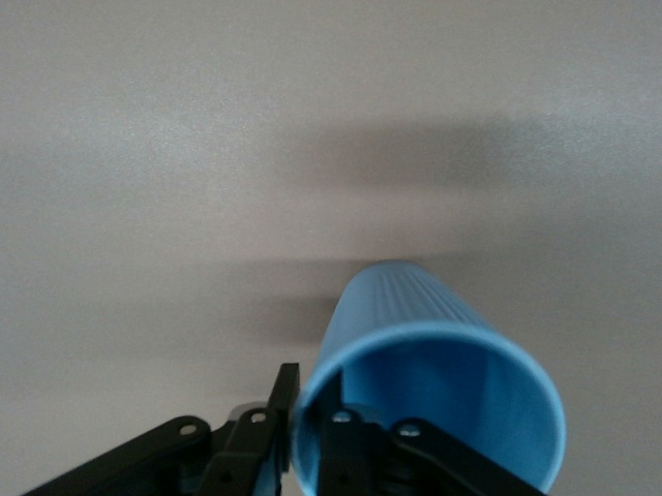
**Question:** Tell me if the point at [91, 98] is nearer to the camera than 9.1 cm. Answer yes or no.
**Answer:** No

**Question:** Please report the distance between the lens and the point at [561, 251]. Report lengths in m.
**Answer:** Approx. 0.21 m

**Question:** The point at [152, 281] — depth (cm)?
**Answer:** Approx. 21 cm

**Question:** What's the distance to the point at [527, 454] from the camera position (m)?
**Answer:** Approx. 0.14 m

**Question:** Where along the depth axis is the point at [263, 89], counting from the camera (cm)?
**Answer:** Approx. 19 cm

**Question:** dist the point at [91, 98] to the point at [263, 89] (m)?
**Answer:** Approx. 0.08 m

